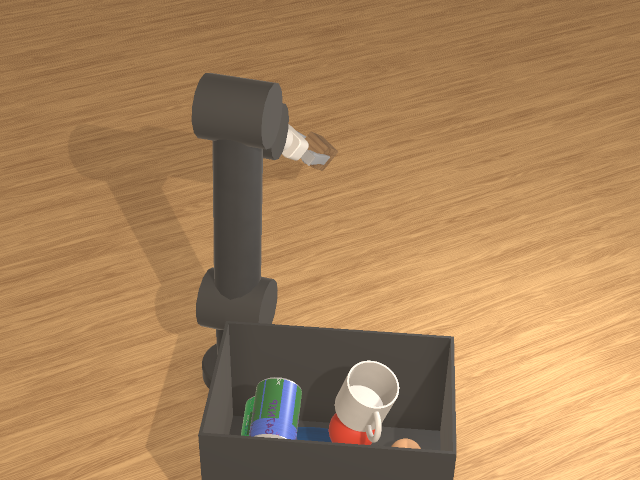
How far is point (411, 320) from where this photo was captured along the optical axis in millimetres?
2127

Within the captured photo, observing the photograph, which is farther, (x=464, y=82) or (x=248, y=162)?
(x=464, y=82)

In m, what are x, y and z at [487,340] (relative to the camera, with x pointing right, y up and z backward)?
(0.328, -0.197, -2.081)

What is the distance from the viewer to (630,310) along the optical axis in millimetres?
2162

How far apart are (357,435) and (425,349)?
0.612ft

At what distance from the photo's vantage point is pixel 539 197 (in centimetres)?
249.1

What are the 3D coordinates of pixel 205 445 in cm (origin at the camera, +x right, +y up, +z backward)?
(-17.0, -30.6, -158.3)

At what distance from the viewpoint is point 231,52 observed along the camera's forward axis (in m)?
3.080

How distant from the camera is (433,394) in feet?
6.005

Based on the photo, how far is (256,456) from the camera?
1.587 m

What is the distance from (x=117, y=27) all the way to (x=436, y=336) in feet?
6.031

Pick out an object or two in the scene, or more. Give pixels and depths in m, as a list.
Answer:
- mug [371, 392]: 1.745 m

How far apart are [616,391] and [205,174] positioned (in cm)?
109.8

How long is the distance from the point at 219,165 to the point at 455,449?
22.91 inches

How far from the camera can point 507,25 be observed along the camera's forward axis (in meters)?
3.255

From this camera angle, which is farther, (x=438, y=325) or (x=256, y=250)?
(x=438, y=325)

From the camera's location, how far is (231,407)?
1.875 meters

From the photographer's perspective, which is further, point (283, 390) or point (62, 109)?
point (62, 109)
